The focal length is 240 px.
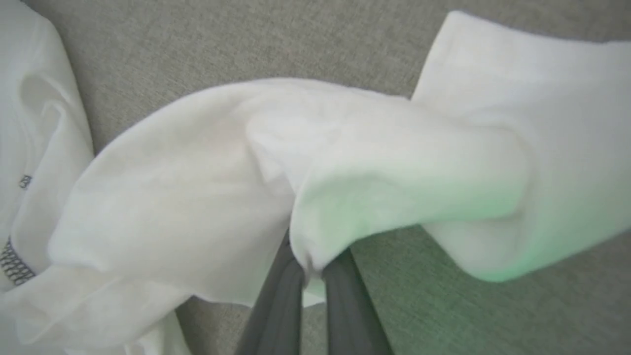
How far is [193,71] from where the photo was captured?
0.102 metres

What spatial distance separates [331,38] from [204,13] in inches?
2.23

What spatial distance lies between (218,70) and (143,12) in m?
0.051

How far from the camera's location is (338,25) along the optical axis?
91mm

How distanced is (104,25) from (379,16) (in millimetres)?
129

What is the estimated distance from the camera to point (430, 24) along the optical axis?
0.088 meters

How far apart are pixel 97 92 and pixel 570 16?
0.200m

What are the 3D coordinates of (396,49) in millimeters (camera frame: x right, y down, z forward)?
(30, -47, 89)

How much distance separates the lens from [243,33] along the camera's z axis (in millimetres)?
98

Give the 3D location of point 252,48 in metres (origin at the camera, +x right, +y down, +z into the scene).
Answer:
(-0.025, -0.052, 0.097)

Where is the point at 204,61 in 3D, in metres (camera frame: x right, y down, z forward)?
(-0.046, -0.049, 0.101)

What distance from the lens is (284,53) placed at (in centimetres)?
9.5

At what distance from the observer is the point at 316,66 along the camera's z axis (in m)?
0.093

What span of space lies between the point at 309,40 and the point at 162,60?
6.6 cm

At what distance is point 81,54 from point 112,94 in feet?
0.102

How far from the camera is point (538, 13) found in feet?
0.268

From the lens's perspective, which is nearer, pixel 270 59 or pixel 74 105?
pixel 270 59

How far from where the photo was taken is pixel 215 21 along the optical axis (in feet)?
0.329

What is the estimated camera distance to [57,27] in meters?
0.120
